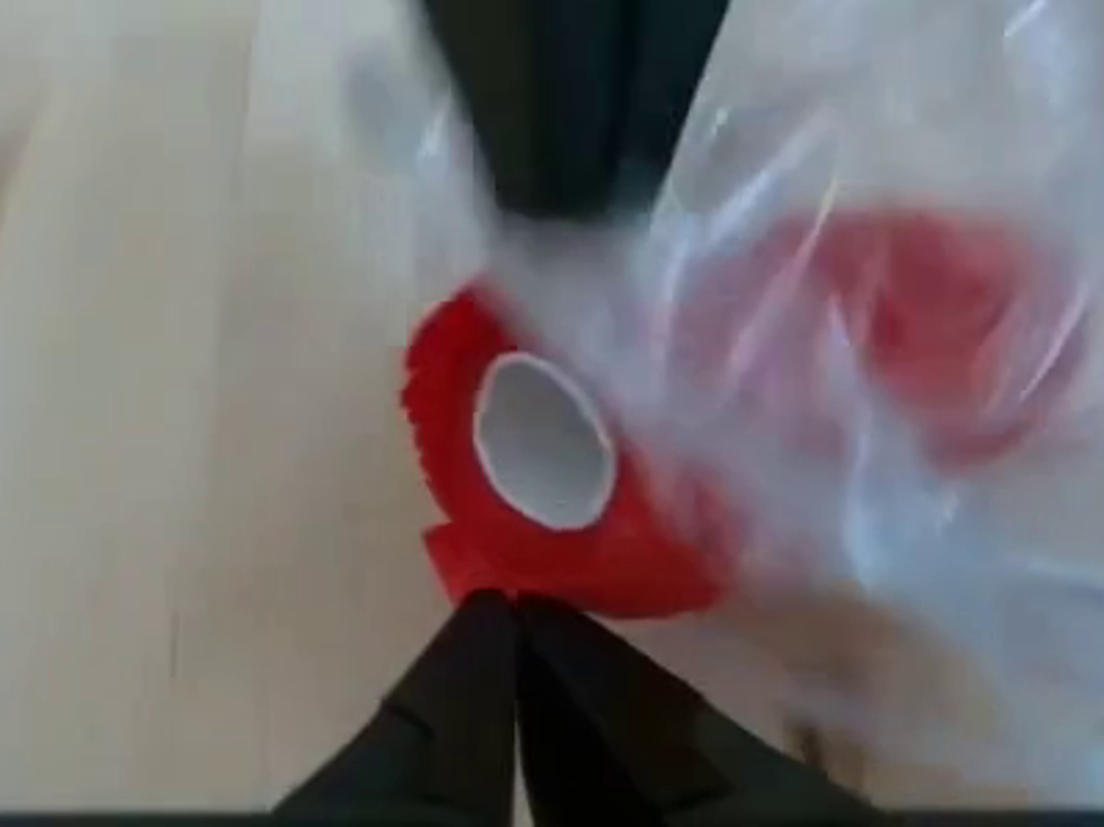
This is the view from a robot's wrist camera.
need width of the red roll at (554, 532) It's about 0.041 m across.
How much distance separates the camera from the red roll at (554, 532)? Roughly 0.109 m.
